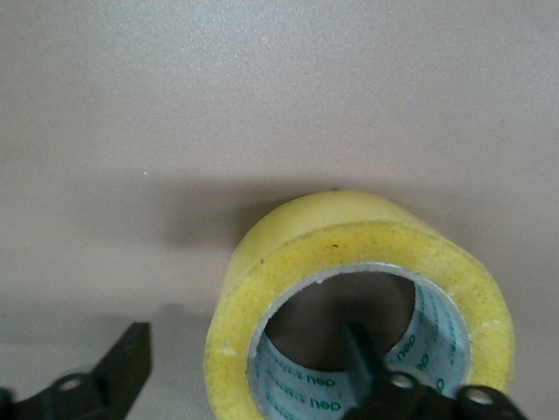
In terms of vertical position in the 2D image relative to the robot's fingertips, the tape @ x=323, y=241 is further up.
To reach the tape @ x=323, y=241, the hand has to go right.
